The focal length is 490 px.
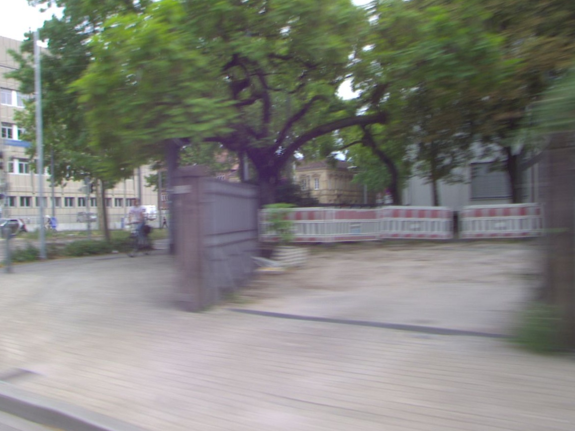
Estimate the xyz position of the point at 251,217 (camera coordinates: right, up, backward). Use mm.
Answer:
(-692, -34, -9059)

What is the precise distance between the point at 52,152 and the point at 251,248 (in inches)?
1554

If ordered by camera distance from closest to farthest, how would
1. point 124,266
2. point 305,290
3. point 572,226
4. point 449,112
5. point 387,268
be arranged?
point 572,226, point 305,290, point 387,268, point 124,266, point 449,112

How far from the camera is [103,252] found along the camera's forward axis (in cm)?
1807

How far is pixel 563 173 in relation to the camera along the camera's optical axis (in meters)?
4.82

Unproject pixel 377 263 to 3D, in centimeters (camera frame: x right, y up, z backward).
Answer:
(184, -98, -1057)

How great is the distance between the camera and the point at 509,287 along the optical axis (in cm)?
806

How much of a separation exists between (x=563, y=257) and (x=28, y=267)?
1324 centimetres

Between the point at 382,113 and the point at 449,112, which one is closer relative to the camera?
the point at 382,113

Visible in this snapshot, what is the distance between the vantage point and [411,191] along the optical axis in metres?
36.4

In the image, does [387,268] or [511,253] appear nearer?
[387,268]

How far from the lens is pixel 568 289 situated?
482 centimetres

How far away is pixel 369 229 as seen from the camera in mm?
15399

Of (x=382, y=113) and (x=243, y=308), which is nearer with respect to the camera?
(x=243, y=308)

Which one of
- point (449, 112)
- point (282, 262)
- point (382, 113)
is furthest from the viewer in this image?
point (449, 112)

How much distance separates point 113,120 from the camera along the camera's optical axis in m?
10.3

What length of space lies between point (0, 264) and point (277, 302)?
11.4 m

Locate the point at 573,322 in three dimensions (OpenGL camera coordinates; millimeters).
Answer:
(2567, -937, -4800)

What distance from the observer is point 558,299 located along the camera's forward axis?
485 cm

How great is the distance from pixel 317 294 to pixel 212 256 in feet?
7.19

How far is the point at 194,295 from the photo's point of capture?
21.7 ft

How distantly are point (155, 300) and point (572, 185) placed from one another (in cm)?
566

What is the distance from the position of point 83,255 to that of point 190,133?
370 inches
